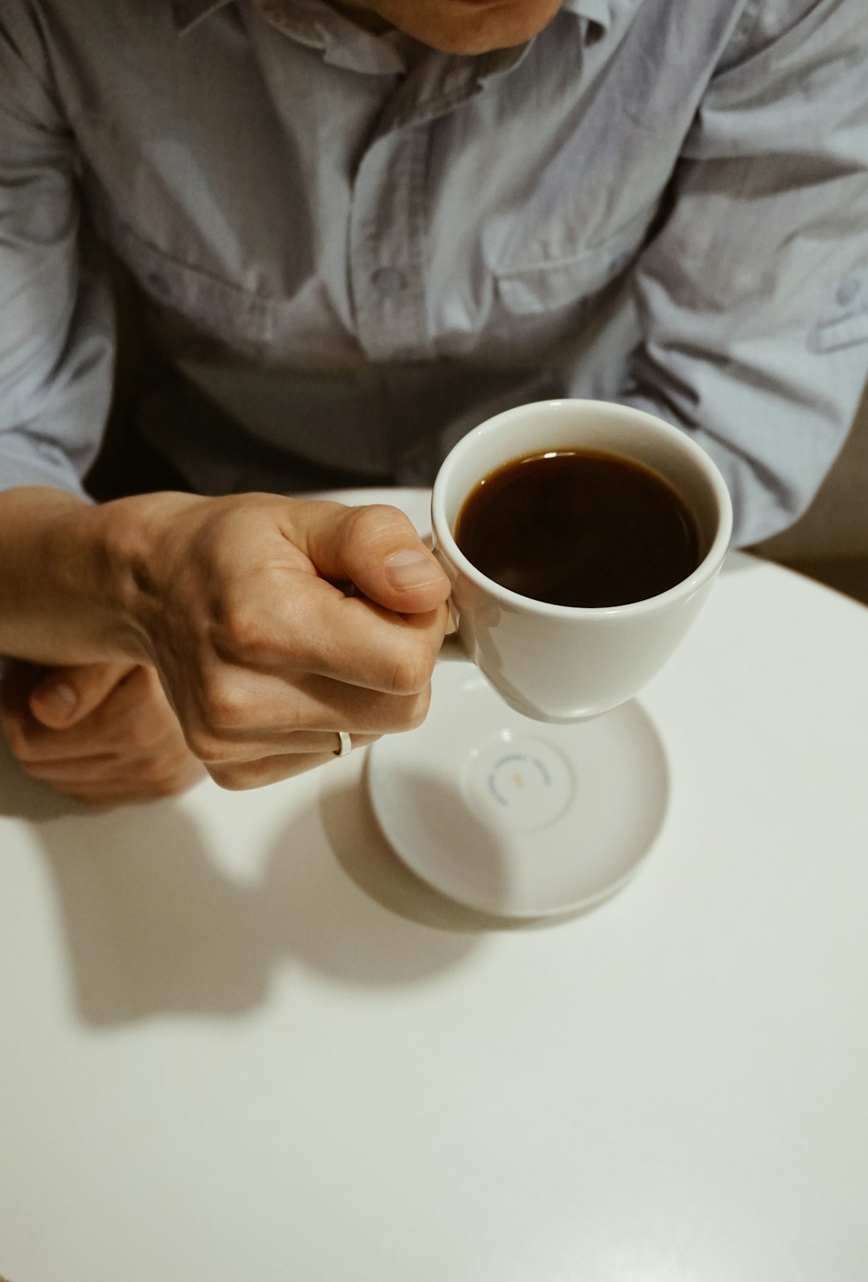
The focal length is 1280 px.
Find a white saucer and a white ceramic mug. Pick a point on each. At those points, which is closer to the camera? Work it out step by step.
White saucer: at (518, 799), depth ~ 55.2 cm
White ceramic mug: at (572, 636), depth ~ 37.6 cm
Compare the depths: 37.6 < 55.2
Answer: white ceramic mug
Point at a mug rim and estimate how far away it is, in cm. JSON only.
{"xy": [585, 612], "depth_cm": 36.9}
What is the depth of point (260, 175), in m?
0.580
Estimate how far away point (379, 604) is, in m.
0.402
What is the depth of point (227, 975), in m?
0.503
